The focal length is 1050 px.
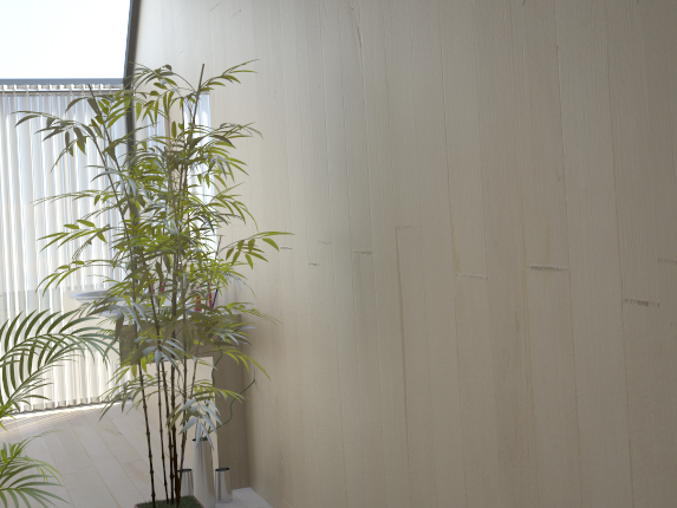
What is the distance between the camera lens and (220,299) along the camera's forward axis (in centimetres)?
508

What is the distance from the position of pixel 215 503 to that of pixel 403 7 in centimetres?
249

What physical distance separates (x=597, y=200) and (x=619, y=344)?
0.28 meters

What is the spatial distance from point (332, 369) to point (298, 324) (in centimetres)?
38

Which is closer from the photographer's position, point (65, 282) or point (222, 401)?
point (222, 401)

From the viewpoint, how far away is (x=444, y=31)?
2.61m

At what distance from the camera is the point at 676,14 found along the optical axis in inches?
69.2

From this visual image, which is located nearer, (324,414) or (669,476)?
(669,476)

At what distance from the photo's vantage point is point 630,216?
76.1 inches

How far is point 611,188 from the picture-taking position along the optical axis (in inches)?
78.1

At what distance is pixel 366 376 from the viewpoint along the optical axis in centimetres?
330

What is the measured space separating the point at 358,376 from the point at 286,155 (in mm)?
983

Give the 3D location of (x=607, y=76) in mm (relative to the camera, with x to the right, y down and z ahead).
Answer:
(517, -341, 1964)

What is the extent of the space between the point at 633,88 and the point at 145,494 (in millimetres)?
3495

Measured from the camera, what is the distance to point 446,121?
264 centimetres

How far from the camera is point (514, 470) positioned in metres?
2.44

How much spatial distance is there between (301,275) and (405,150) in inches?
42.5

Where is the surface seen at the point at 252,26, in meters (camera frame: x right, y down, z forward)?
(-0.35, -0.93, 4.26)

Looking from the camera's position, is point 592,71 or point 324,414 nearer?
point 592,71

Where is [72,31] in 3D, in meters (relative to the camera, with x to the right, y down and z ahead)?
(-4.19, -3.52, 16.66)

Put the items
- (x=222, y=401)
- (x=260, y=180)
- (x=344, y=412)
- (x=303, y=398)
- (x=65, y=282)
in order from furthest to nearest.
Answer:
(x=65, y=282)
(x=222, y=401)
(x=260, y=180)
(x=303, y=398)
(x=344, y=412)

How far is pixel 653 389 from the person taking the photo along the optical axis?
1.91 metres

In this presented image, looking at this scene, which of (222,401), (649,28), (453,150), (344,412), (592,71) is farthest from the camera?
(222,401)
